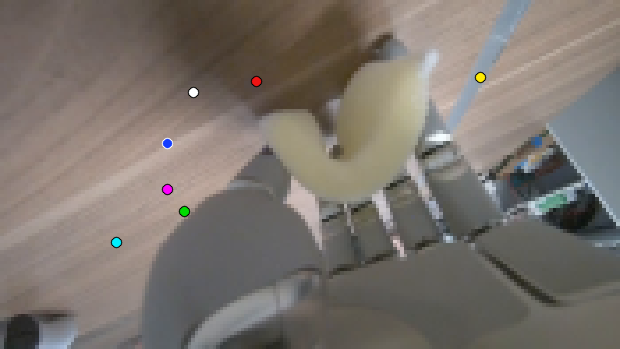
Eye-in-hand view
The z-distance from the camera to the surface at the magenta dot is 0.16 m.
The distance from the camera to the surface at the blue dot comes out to 0.13 m.
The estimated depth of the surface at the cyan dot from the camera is 0.20 m.
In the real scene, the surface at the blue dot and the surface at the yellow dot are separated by 0.22 m, point to point.
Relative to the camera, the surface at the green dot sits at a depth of 0.20 m.
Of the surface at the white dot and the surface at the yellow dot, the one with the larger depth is the surface at the yellow dot.
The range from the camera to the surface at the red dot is 0.12 m.
